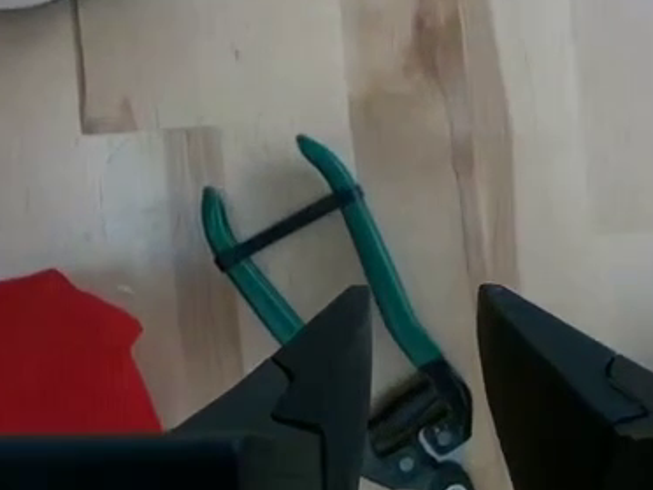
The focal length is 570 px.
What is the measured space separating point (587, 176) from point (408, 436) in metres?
0.11

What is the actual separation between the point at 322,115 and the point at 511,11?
8.1 cm

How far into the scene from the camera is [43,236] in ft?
0.62

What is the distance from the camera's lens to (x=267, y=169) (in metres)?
0.19

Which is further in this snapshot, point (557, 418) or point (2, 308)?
point (2, 308)

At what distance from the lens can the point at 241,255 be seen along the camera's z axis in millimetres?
190

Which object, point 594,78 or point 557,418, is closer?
point 557,418

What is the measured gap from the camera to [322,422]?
0.06 m

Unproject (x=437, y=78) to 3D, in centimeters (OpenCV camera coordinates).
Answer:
(4.0, -6.0, 19.9)

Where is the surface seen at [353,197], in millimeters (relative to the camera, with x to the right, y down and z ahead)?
(9, -16, 189)

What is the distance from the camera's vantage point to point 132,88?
190 millimetres

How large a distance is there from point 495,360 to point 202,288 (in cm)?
12.0

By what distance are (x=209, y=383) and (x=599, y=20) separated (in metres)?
0.19

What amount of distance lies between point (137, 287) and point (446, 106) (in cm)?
12.1

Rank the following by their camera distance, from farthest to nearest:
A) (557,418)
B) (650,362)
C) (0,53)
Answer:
(650,362) > (0,53) > (557,418)

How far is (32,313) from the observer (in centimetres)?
15.2

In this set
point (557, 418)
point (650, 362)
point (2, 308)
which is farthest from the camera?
point (650, 362)

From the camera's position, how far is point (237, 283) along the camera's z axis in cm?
18.9

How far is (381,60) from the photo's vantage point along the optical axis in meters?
0.20

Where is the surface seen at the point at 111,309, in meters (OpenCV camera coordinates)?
(-0.058, 0.017, 0.161)

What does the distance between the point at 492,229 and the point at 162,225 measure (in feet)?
0.37

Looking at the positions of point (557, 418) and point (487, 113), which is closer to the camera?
point (557, 418)

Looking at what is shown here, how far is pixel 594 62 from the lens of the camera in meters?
0.20
